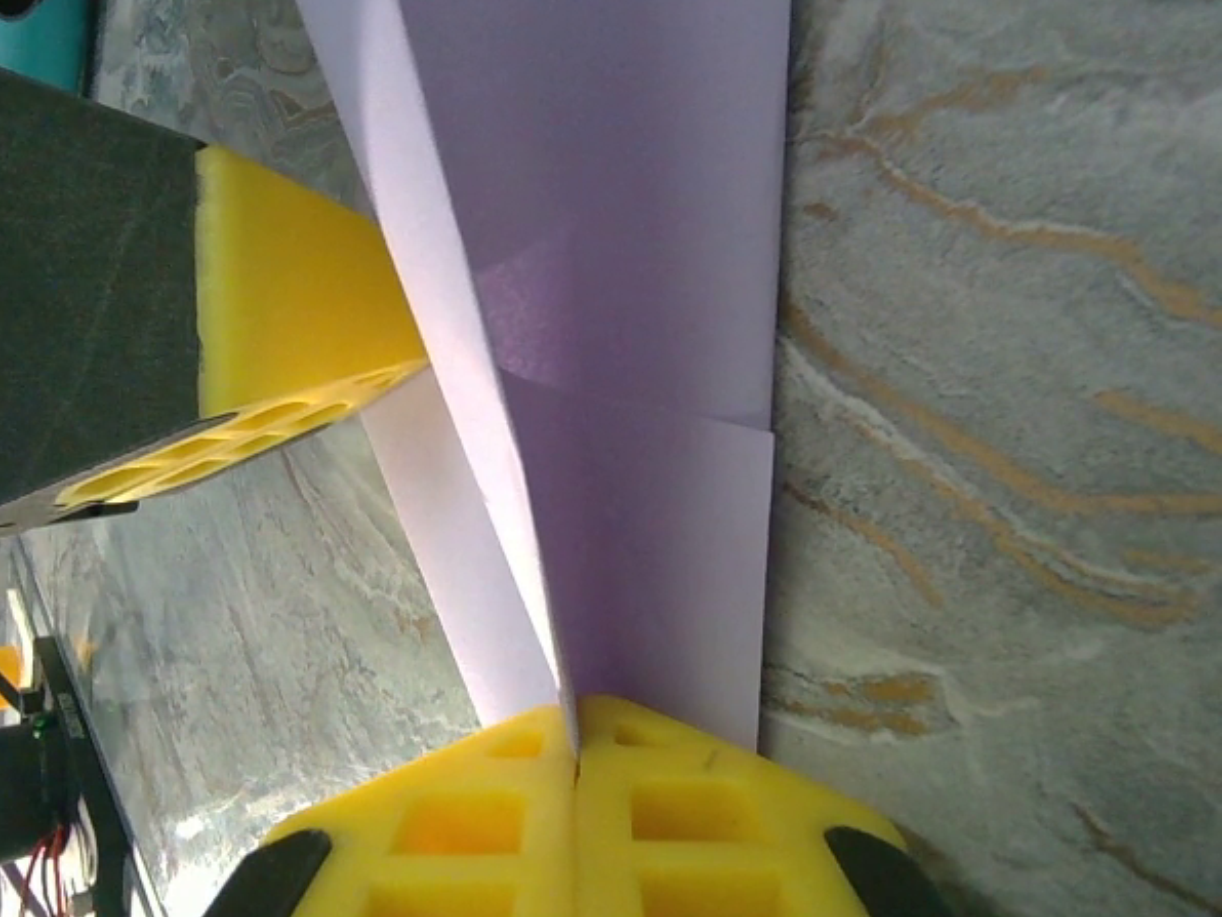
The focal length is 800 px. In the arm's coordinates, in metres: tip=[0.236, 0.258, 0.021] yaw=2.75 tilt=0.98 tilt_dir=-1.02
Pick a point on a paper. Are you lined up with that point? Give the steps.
Paper: pixel (562, 109)
Where the gripper would land, going straight down: (627, 727)
Offset right in the picture ≈ 0.003 m
Offset up in the picture ≈ 0.073 m
Picture right, in the arm's axes = (cos(yaw), sin(yaw)) = (cos(2.75), sin(2.75)) = (-0.924, 0.382)
Picture up, in the arm's axes = (-sin(yaw), cos(yaw)) = (-0.382, -0.924)
Move = offset right * picture right + offset up * picture up = 0.003 * (-0.924, 0.382) + 0.073 * (-0.382, -0.924) = (-0.031, -0.066) m
New position = tip + move = (0.236, 0.258) + (-0.031, -0.066) = (0.205, 0.192) m
Length of the move = sqrt((-0.031)^2 + (-0.066)^2) = 0.073 m
Lined up (within 0.02 m)? 0.073 >= 0.02, so no
